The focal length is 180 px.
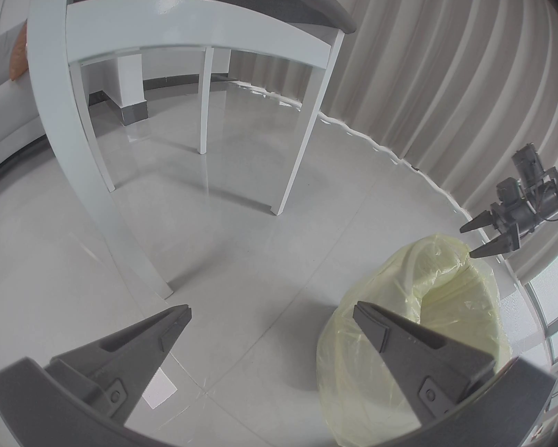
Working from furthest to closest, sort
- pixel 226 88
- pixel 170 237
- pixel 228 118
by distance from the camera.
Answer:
pixel 226 88, pixel 228 118, pixel 170 237

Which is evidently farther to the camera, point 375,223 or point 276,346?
point 375,223

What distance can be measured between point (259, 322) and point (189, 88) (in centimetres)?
173.1

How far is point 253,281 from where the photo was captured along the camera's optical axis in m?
0.355

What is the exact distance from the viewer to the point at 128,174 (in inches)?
17.25

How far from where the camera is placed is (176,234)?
0.369m

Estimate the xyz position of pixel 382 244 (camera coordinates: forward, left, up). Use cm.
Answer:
(52.4, -32.8, -6.6)

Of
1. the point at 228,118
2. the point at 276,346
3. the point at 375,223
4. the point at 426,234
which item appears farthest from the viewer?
the point at 228,118

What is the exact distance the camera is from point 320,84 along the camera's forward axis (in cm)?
24.5

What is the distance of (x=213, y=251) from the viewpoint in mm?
372

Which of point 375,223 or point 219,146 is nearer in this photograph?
point 375,223

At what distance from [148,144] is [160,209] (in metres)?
0.376

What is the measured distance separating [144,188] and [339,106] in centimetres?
138.3

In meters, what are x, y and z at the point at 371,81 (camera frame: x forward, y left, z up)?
(0.926, -0.639, 0.944)

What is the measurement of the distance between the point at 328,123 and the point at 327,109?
140 mm

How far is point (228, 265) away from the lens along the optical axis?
361mm

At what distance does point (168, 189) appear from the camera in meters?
0.445

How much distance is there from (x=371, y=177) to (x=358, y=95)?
75.3 centimetres

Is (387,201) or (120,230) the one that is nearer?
(120,230)

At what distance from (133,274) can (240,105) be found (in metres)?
1.184

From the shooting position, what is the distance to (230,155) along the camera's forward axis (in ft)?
2.024

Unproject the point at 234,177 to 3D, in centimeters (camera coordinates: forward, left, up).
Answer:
(54.3, 14.0, 14.4)

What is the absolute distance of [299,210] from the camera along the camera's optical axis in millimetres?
522
